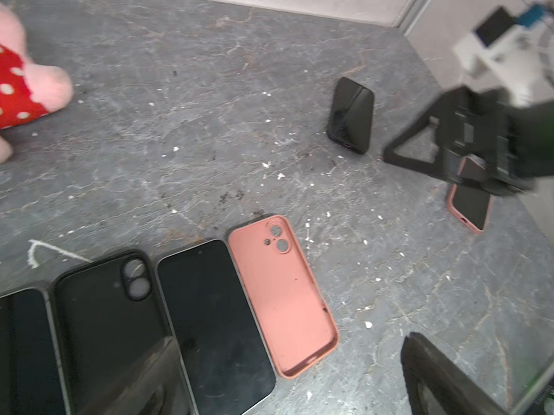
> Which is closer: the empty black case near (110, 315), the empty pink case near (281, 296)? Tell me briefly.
The empty black case, by the look of it.
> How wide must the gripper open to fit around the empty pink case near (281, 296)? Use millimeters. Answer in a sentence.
That'd be about 76 mm.
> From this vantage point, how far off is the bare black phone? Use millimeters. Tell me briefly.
244 mm or so.
